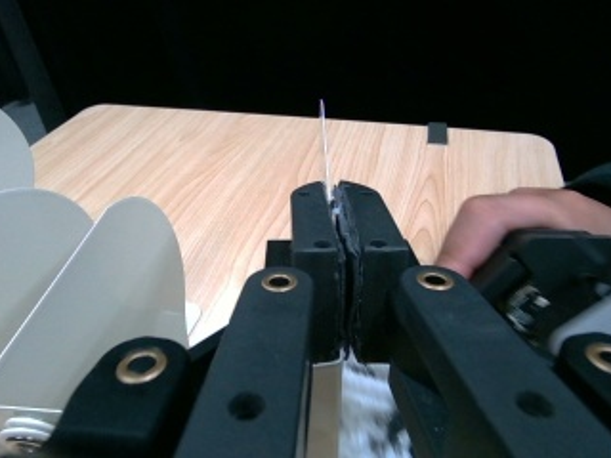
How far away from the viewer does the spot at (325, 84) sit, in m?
0.84 m
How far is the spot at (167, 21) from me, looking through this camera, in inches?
39 in
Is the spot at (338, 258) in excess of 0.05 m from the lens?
yes
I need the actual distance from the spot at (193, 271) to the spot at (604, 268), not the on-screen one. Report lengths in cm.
27 cm
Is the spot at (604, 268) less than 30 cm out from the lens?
yes
